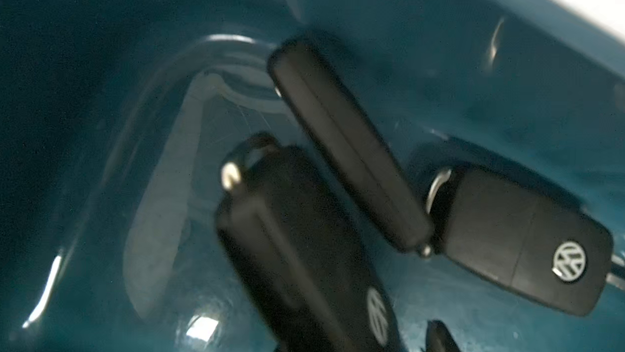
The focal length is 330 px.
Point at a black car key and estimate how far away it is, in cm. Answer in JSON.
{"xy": [531, 245], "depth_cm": 10.5}
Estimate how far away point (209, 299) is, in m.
0.11
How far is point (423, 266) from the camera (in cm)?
12.0
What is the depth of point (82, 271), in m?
0.10
